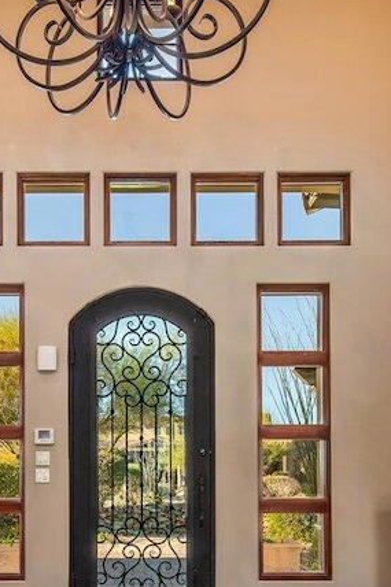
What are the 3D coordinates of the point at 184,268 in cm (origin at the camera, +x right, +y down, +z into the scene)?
(-9, -20, 817)

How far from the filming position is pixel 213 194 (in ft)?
27.3

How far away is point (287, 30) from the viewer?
8412 millimetres

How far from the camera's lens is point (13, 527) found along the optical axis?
7893 millimetres

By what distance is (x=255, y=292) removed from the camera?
8193 millimetres

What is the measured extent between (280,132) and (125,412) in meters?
2.59

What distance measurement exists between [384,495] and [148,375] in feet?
6.89

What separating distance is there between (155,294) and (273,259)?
99 cm

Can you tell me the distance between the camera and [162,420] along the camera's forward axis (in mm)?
8081

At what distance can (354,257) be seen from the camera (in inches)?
325

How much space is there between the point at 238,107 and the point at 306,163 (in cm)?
72

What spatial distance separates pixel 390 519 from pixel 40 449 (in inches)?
111

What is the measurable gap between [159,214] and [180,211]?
180mm

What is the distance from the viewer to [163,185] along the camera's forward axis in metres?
8.29

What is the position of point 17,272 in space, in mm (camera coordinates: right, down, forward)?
(-1434, -169, 8104)

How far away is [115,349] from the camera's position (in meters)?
8.11

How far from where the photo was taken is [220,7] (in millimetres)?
8338

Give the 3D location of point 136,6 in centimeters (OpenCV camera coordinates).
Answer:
(-26, -125, 448)
